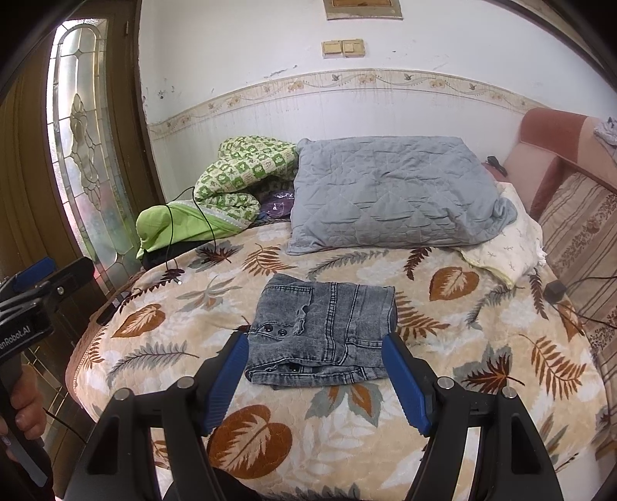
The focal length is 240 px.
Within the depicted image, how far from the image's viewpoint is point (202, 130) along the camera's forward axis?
929 millimetres

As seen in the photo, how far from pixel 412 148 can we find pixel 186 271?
2.496 feet

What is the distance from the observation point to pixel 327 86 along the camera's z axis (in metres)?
0.747

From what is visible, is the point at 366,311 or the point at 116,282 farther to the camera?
the point at 116,282

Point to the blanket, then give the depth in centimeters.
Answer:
(239, 177), 68.7 centimeters

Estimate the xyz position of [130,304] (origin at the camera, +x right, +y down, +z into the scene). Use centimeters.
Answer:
(-49.0, 8.6, 49.4)

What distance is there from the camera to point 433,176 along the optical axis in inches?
21.43

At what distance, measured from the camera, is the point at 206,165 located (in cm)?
103.7

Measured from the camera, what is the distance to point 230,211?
2.276 feet

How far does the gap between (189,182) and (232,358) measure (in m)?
1.307

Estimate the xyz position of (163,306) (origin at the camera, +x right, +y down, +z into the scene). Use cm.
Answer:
(-36.4, 8.4, 49.1)

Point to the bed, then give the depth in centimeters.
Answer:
[501,347], 30.7 centimeters

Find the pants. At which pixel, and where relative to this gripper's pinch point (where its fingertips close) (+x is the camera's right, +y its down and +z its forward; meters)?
(328,332), offset (0.022, 0.052, 0.214)

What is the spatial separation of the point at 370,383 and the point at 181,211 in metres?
0.675

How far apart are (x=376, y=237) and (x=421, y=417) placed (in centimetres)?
55.4

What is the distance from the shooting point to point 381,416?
265mm

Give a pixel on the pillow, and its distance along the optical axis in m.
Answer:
(393,197), 0.558 m

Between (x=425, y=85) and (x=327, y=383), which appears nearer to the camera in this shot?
(x=327, y=383)

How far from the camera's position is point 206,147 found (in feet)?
3.215

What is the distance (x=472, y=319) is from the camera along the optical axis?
0.361m

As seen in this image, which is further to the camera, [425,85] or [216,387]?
[425,85]
